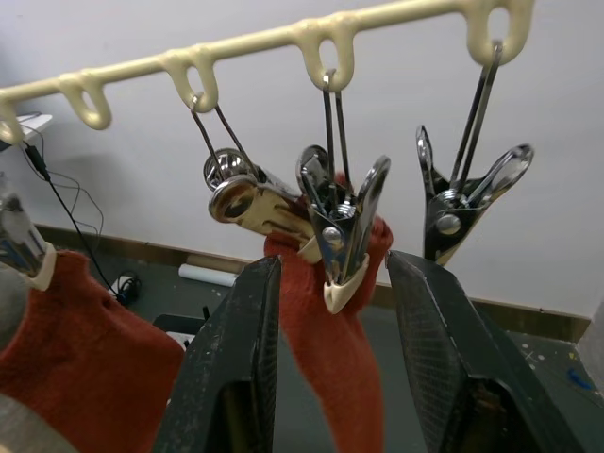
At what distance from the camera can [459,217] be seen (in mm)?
159

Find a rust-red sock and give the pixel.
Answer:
(331, 331)

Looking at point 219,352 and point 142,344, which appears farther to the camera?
point 142,344

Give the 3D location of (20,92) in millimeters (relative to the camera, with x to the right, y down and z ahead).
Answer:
(-129, -60, 166)

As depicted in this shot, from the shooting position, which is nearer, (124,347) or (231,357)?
(231,357)

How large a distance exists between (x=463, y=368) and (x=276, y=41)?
0.126 m

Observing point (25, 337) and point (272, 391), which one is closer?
point (272, 391)

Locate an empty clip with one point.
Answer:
(467, 203)

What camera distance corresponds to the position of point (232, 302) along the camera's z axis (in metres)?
0.077

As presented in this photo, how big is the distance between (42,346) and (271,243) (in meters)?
0.142

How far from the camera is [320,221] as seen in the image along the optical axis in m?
0.159

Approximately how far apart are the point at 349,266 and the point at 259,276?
91 millimetres

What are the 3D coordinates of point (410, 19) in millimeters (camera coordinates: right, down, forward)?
(37, -70, 126)

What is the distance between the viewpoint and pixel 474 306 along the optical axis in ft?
0.239

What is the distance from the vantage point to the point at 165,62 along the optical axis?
0.146 metres

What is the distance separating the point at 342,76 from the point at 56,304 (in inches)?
7.92

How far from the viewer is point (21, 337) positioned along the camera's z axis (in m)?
0.197

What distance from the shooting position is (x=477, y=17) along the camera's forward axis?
13.0 cm

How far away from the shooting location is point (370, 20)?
12.7 centimetres
